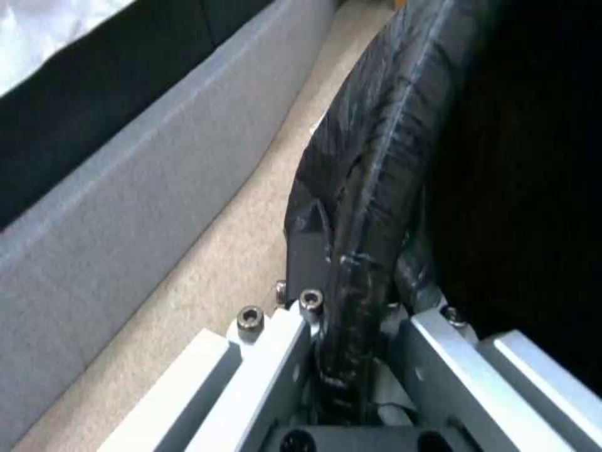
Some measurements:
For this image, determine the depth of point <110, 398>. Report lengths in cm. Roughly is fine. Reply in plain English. Close to 39 centimeters.
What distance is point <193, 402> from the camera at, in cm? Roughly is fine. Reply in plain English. Its depth is about 7 centimeters.
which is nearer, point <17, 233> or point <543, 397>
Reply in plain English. Point <543, 397> is nearer the lens.
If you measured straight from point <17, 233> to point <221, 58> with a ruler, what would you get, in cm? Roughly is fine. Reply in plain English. Around 35 centimeters.
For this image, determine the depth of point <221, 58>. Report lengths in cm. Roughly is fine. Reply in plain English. Looks like 53 centimeters.
